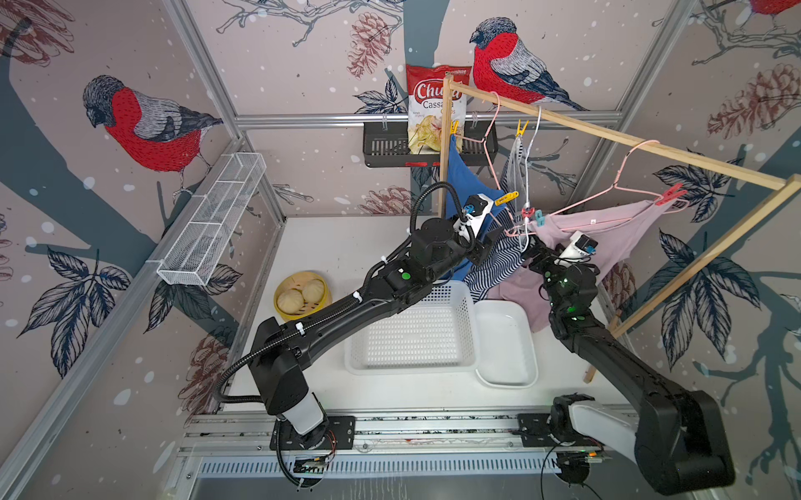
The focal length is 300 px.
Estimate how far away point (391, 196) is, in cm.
123.2
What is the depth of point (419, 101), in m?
0.861
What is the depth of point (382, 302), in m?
0.499
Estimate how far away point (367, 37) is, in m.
0.808
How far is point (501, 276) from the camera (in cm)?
85.9
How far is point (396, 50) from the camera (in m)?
0.838
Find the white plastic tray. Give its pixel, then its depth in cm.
(503, 353), 87.9 cm
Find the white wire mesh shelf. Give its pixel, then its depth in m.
(190, 260), 0.708 m
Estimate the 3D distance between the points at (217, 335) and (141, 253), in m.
0.341
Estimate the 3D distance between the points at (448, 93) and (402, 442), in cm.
83.9
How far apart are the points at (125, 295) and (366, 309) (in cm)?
49.3
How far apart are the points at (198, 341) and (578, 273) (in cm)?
95.8
